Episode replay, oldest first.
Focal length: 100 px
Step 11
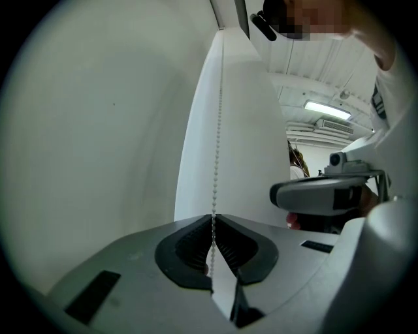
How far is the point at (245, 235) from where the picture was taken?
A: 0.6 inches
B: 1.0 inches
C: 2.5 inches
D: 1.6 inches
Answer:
C: 2.5 inches
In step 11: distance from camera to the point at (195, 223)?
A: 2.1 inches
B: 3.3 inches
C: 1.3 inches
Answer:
B: 3.3 inches
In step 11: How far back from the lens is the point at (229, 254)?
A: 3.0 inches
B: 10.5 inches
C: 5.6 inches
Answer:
A: 3.0 inches
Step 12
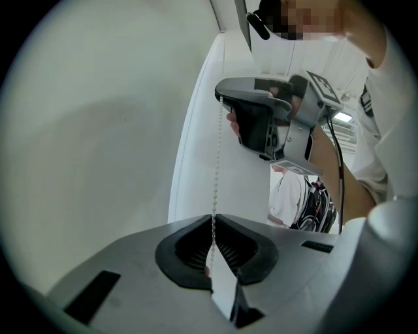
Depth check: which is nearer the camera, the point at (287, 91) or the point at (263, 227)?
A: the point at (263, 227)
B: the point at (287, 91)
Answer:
A: the point at (263, 227)
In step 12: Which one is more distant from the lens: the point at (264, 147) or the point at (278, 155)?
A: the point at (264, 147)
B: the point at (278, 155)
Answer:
A: the point at (264, 147)
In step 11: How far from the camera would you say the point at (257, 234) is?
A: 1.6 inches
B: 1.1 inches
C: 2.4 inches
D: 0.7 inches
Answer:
C: 2.4 inches
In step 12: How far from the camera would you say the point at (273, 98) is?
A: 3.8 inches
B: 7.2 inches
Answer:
A: 3.8 inches
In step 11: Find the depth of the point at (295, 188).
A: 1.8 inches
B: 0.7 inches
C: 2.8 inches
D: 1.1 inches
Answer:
C: 2.8 inches
